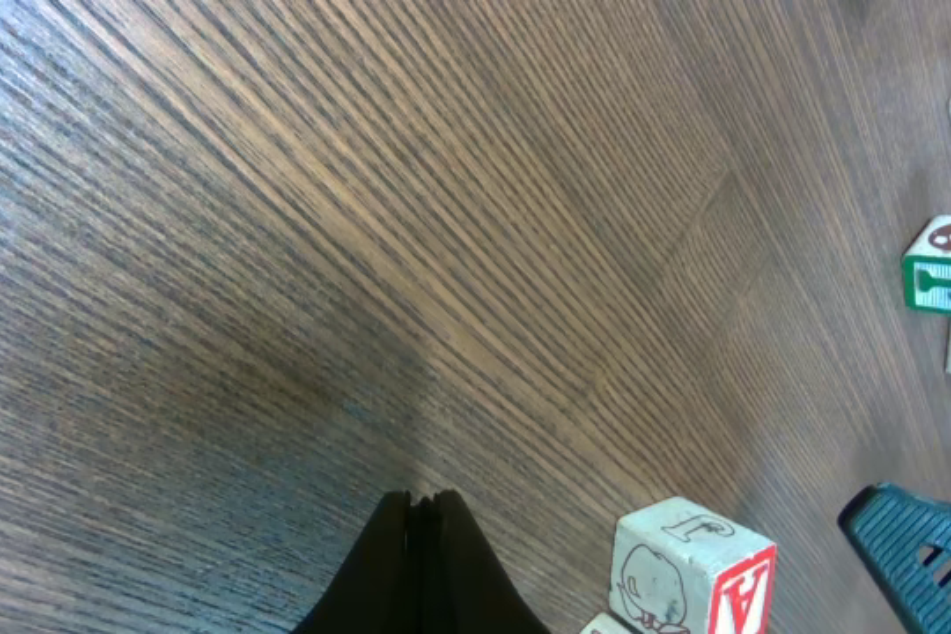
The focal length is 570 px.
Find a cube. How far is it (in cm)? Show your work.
Position in the image: (694, 562)
Opposite edges: (614, 561), (774, 573)
Span in pixels = sqrt((774 - 614)^2 + (573 - 561)^2) = 160 px
Physical span: about 4.1 cm
Depth = focal length * physical span / span in pixels = 570 * 4.1 / 160 = 14.6 cm
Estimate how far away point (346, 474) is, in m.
0.113
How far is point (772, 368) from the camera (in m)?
0.195
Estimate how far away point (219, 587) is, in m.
0.103
